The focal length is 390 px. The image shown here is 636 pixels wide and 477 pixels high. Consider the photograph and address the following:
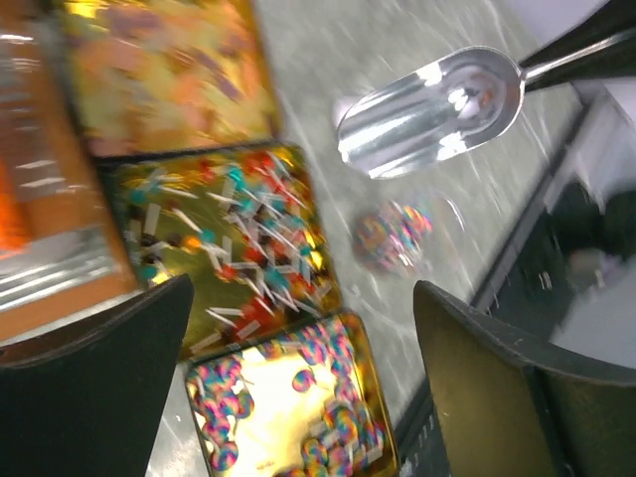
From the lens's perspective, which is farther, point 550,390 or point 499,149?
point 499,149

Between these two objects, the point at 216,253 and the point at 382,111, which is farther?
the point at 216,253

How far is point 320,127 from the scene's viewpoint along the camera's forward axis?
0.448 m

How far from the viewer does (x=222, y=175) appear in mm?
387

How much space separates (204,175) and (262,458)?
0.924 ft

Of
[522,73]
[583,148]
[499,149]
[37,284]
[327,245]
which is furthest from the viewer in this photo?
[583,148]

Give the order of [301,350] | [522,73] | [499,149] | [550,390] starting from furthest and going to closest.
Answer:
[499,149], [301,350], [522,73], [550,390]

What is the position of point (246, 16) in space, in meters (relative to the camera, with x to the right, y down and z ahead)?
(-0.075, -0.242, 0.415)

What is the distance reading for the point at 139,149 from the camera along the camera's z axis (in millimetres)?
359

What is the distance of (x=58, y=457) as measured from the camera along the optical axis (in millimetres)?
75

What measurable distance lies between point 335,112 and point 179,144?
18.5 centimetres

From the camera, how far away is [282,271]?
0.397 metres

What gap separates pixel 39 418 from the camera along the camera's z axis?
2.67 inches

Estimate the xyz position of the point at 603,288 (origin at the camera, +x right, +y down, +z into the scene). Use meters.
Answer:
(0.449, 0.074, 0.601)

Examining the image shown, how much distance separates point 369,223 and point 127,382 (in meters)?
0.340

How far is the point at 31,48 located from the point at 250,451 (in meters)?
0.364

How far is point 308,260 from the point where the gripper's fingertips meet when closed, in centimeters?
25.7

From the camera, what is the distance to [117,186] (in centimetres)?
34.7

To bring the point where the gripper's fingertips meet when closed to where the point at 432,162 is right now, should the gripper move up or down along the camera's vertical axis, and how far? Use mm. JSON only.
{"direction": "up", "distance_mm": 68}

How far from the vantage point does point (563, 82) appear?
22.0 centimetres

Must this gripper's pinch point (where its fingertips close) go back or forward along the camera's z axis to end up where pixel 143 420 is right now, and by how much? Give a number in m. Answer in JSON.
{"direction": "back", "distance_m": 0.041}

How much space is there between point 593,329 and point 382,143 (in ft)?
1.768

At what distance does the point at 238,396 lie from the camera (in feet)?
1.207

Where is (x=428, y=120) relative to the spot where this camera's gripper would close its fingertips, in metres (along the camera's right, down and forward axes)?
(0.071, -0.088, 0.076)

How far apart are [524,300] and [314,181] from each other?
1.110 ft

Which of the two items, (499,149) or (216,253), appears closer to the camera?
(216,253)

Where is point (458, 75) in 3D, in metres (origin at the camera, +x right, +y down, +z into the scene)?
(0.078, -0.092, 0.213)
